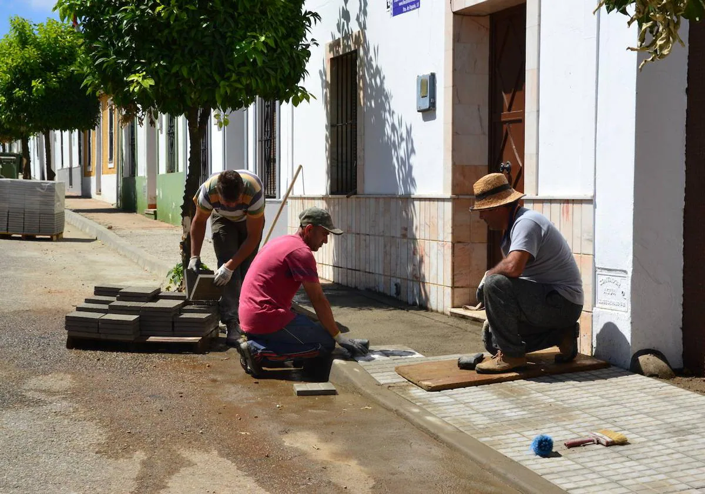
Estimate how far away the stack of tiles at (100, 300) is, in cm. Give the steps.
Edges: (85, 298), (115, 300)
Real size ≈ 26.5 cm
Size in pixels = √((115 - 85)² + (300 - 298)²) = 30 px
Focal length ≈ 860 px
Depth = focal length × real size / size in pixels = 860 × 26.5 / 30 = 759.7 cm
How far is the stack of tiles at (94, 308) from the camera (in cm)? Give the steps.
Edges: (76, 306), (108, 309)
Real size ≈ 27.6 cm
Size in pixels = √((108 - 76)² + (309 - 306)²) = 32 px
Depth = focal length × real size / size in pixels = 860 × 27.6 / 32 = 741.8 cm
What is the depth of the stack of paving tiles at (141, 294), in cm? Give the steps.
Edges: (117, 293), (158, 294)
Real size ≈ 34.7 cm
Size in pixels = √((158 - 117)² + (294 - 293)²) = 41 px
Depth = focal length × real size / size in pixels = 860 × 34.7 / 41 = 727.9 cm
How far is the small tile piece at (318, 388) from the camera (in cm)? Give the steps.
Edges: (293, 389), (335, 388)
Real size ≈ 29.1 cm
Size in pixels = √((335 - 293)² + (389 - 388)²) = 42 px
Depth = focal length × real size / size in pixels = 860 × 29.1 / 42 = 595.9 cm
